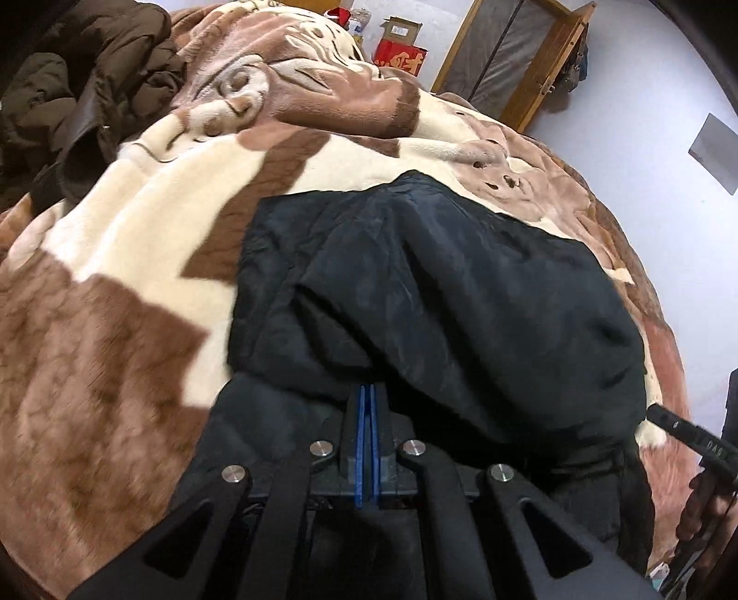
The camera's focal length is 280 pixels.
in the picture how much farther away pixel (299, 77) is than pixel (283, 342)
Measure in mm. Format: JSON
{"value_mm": 201}
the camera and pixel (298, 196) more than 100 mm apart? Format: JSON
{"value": true}
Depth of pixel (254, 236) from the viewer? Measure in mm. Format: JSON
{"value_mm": 195}
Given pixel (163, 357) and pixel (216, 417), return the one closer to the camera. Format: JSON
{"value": "pixel (216, 417)"}
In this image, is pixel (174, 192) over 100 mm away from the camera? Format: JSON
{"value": true}
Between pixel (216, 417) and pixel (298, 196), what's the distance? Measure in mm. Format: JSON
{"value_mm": 177}
